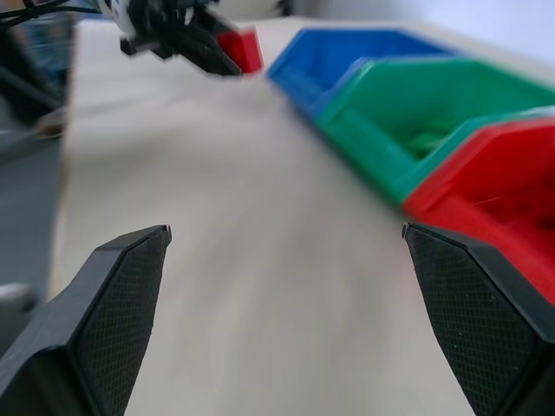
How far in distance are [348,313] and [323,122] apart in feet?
0.550

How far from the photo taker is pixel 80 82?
0.392 metres

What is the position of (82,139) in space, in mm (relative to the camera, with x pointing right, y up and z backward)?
(-167, 58, -297)

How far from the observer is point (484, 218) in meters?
0.189

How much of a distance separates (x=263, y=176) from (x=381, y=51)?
0.847 feet

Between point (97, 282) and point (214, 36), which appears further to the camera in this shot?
point (214, 36)

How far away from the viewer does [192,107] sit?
360 mm

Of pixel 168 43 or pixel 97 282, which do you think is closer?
pixel 97 282

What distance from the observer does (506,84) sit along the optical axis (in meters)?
0.306

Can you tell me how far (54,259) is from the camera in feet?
0.643

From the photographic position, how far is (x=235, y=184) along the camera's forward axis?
264 mm

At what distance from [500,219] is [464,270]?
182 mm

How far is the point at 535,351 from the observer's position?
55 mm

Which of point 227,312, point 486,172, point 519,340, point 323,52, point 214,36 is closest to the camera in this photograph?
point 519,340

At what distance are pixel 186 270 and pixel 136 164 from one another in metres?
0.123

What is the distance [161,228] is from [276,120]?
0.908 ft

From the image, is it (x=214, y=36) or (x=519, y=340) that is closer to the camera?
(x=519, y=340)

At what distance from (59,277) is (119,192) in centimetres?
7.8

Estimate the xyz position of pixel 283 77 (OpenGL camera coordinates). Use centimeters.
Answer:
(1.0, 13.2, -35.2)

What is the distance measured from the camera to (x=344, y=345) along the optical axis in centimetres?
16.7

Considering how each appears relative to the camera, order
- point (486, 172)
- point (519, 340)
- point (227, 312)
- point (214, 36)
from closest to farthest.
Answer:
point (519, 340), point (227, 312), point (486, 172), point (214, 36)

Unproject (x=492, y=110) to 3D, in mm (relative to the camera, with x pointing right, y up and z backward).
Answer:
(204, 89, -316)

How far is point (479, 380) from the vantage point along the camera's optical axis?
67 mm
